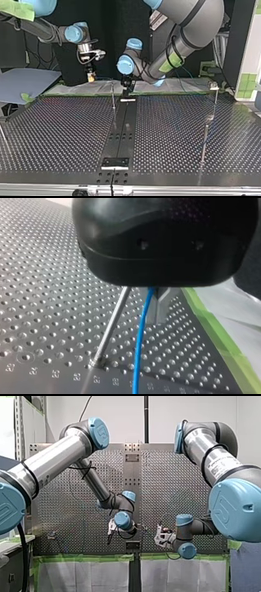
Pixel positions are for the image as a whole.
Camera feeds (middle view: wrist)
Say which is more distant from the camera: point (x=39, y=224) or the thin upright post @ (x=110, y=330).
point (x=39, y=224)

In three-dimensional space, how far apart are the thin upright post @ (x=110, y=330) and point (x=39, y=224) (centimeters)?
41.5 centimeters

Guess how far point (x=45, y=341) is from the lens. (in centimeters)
27.0 centimeters

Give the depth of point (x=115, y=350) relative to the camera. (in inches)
11.7 inches

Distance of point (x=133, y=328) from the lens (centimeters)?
34.9 centimeters

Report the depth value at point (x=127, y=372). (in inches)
10.7 inches

